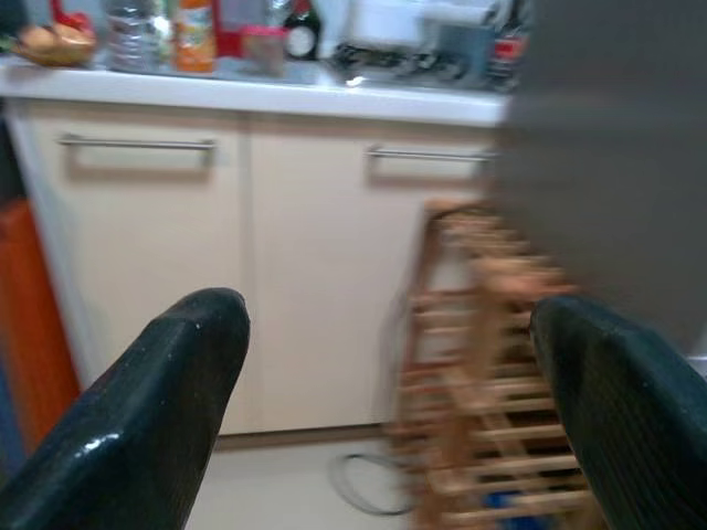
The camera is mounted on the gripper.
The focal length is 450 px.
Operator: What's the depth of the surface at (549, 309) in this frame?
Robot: 94 mm
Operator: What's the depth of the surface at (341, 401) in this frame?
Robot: 919 mm
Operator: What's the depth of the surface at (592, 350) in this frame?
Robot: 76 mm
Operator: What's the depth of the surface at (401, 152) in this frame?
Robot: 682 mm
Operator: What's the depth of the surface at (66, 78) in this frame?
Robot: 555 mm
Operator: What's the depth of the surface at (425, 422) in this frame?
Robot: 893 mm
